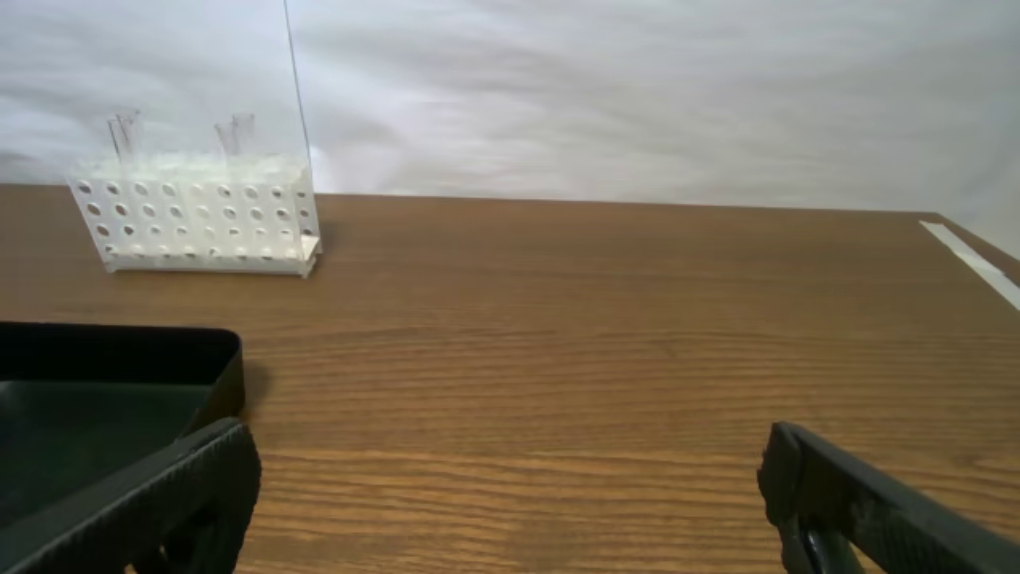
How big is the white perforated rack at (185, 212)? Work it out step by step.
Actual span ≈ 18.4 cm
Edge pixels: (81, 211), (315, 215)
Span in pixels = √((315 - 81)² + (215 - 211)²) = 234 px
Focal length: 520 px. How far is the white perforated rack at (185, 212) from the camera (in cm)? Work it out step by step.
Distance = focal length × actual span / span in pixels = 520 × 18.4 / 234 = 40.9 cm
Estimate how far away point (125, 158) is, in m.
0.441
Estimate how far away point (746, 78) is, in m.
0.560
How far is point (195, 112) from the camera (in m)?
0.572
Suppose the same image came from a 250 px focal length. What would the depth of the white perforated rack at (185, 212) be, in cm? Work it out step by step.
Distance = focal length × actual span / span in pixels = 250 × 18.4 / 234 = 19.7 cm
